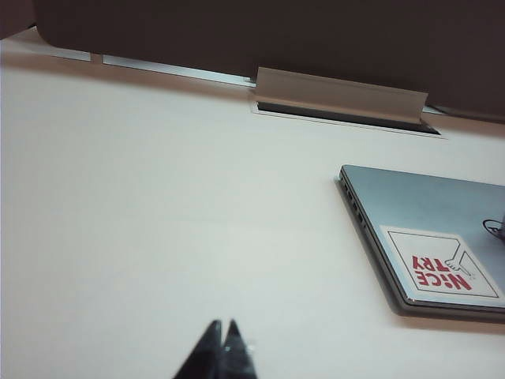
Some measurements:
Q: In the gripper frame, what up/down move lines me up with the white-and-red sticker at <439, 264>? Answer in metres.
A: 0.142 metres down
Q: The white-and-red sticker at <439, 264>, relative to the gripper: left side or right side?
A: right
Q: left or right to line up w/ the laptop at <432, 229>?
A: right
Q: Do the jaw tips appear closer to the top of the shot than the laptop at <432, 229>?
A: no
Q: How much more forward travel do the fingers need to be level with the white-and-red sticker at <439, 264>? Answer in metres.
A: 0.196 metres
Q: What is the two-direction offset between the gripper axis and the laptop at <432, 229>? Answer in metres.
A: 0.190 metres right and 0.141 metres down
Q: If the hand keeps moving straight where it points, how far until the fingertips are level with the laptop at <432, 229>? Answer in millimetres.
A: 251 millimetres
